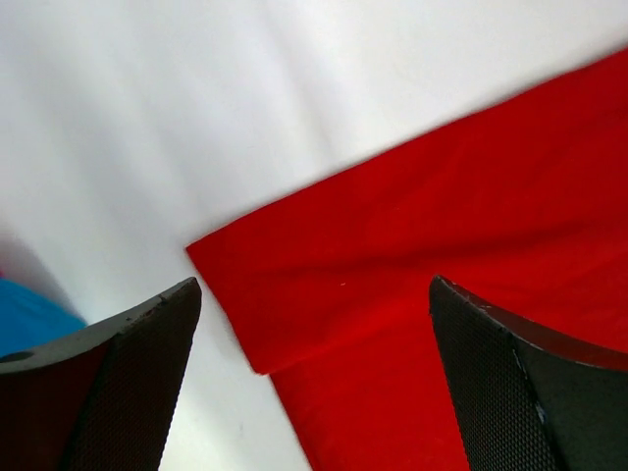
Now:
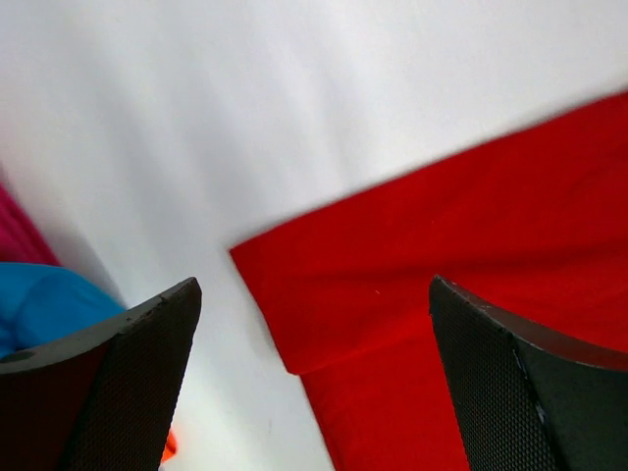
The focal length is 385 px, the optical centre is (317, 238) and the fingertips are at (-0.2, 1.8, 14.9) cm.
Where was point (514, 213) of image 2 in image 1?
[483, 194]
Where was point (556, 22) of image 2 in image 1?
out of view
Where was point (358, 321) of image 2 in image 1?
[327, 315]
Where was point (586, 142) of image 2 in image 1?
[547, 120]
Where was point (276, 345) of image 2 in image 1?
[241, 345]
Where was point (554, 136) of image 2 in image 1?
[517, 114]
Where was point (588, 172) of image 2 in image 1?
[551, 150]
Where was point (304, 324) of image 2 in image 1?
[270, 321]
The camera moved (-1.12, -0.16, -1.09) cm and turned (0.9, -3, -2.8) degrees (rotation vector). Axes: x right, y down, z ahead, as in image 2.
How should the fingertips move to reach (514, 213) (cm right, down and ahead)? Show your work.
Same point in image 1: (483, 194)
Lens distortion: small
Without the rotation = (483, 194) rotated by (-0.9, 3, 2.8) degrees = (509, 208)
Parallax in x = 509 - 514 = -5 px, too small to triangulate
Estimated depth ≈ 24.5 cm
Right of the camera ≈ 12.7 cm
Down from the camera ≈ -1.6 cm
Offset = (right, down, depth) - fingertips = (12.7, -1.6, 24.5) - (-0.2, 1.8, 14.9) = (12.9, -3.4, 9.6) cm
Between the fingers? no
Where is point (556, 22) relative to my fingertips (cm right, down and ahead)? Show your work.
Same point in image 1: out of view, so can't triangulate
Estimated depth ≈ 22.3 cm
Right of the camera ≈ 14.1 cm
Down from the camera ≈ -12.7 cm
Offset = (right, down, depth) - fingertips = (14.1, -12.7, 22.3) - (-0.2, 1.8, 14.9) = (14.3, -14.5, 7.4) cm
Between the fingers? no
